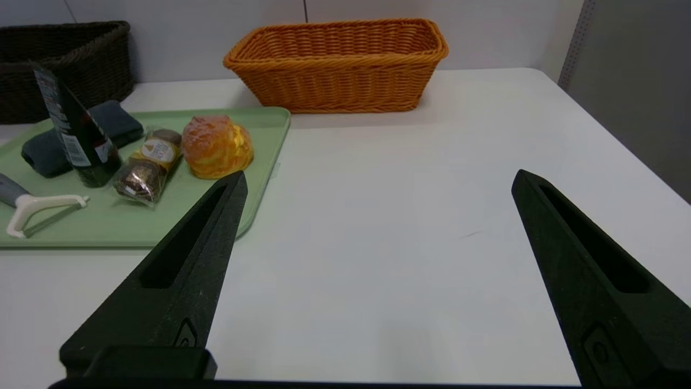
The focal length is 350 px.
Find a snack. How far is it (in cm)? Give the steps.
Location: (217, 143)
Opposite edges: (182, 148), (251, 145)
Size in pixels = sqrt((251 - 182)^2 + (148 - 145)^2) = 69 px
Physical size ≈ 7.0 cm
Distance = focal length * physical size / size in pixels = 350 * 7.0 / 69 = 35.5 cm
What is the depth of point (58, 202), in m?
0.356
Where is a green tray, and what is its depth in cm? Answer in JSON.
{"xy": [116, 223], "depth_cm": 33.4}
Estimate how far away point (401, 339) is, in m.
0.231
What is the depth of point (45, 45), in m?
0.609
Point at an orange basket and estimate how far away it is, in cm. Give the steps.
Location: (341, 66)
Opposite edges: (236, 73), (438, 62)
Size in pixels = sqrt((438 - 236)^2 + (73 - 62)^2) = 202 px
Physical size ≈ 25.4 cm
Distance = focal length * physical size / size in pixels = 350 * 25.4 / 202 = 44.0 cm
